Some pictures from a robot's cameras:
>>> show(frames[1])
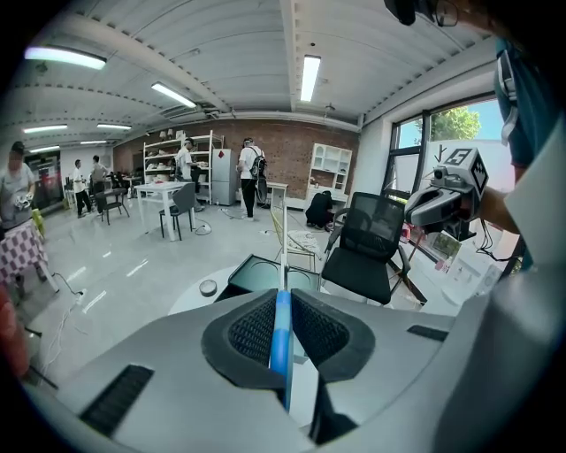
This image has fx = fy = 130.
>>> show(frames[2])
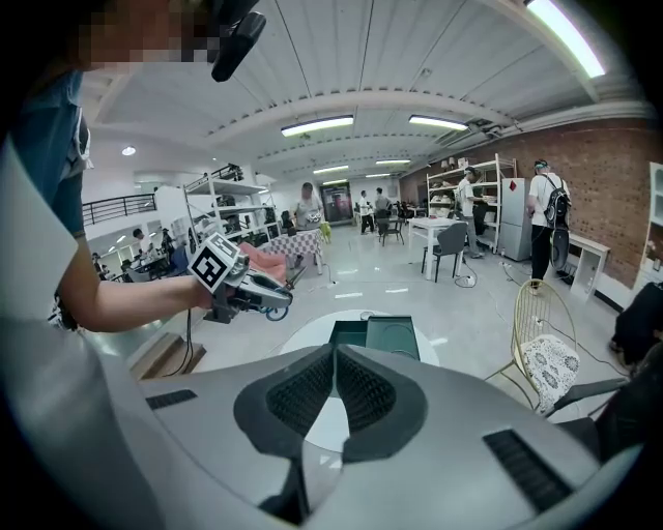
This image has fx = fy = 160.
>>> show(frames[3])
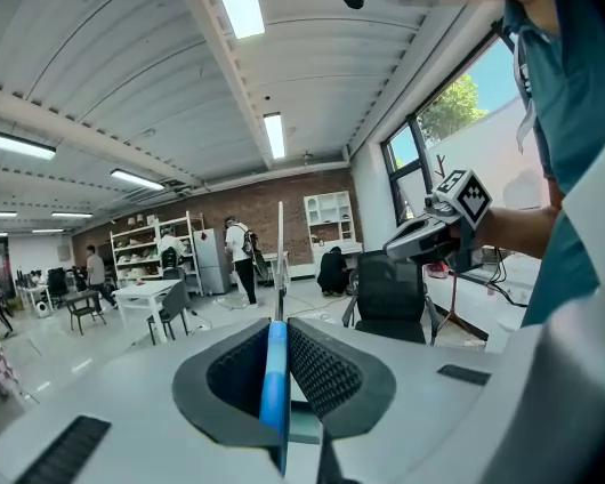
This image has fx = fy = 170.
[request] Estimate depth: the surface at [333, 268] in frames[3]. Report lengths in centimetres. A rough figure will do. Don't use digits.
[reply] four hundred thirty-two centimetres
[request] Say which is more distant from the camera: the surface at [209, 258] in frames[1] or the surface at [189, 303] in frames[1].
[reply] the surface at [209, 258] in frames[1]
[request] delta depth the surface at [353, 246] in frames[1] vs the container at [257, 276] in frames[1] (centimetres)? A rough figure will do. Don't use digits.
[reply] one hundred twelve centimetres
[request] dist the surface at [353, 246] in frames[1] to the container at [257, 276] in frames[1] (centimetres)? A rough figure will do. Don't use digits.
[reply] one hundred fifty-two centimetres
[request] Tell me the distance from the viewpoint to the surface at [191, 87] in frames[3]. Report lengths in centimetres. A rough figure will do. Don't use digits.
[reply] one hundred seventy-six centimetres
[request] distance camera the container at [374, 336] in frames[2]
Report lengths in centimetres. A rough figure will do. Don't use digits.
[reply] fifty-seven centimetres
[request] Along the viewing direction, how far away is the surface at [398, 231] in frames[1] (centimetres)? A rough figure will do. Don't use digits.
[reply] one hundred thirty-one centimetres
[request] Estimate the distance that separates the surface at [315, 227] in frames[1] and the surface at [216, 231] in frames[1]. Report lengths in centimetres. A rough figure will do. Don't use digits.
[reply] two hundred ninety-eight centimetres
